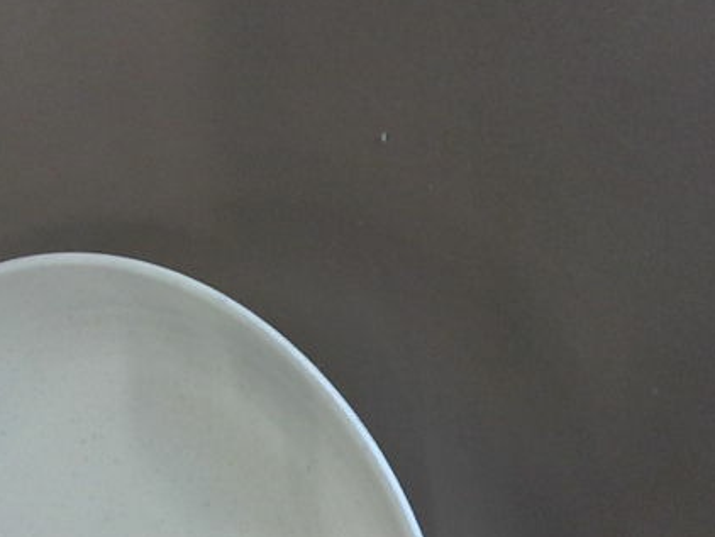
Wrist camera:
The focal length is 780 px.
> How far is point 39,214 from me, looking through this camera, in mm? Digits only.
232
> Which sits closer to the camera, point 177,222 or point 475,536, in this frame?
point 475,536
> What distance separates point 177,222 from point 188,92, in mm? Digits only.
36
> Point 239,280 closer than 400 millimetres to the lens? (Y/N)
Y
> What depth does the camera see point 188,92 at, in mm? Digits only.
215
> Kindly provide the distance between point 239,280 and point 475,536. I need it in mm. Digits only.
88
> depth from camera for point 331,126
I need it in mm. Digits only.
200
